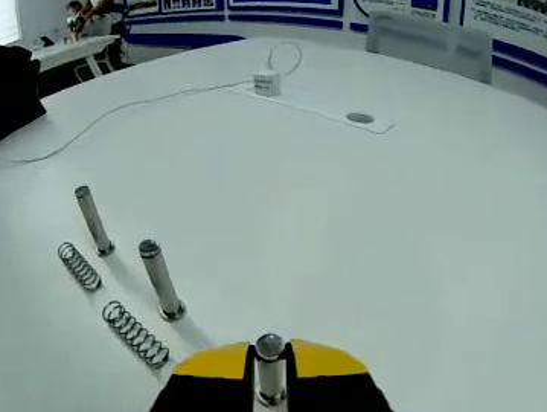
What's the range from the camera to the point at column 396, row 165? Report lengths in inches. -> Somewhere near 13.1 inches.
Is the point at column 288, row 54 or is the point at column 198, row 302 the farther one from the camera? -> The point at column 288, row 54 sits farther back.
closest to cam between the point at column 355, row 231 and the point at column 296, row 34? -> The point at column 355, row 231 is closer to the camera.
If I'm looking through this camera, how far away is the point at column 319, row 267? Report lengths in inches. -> 8.6 inches, roughly.
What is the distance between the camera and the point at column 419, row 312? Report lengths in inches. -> That's 7.3 inches.
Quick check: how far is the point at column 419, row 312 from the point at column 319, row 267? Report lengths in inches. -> My estimate is 3.0 inches.
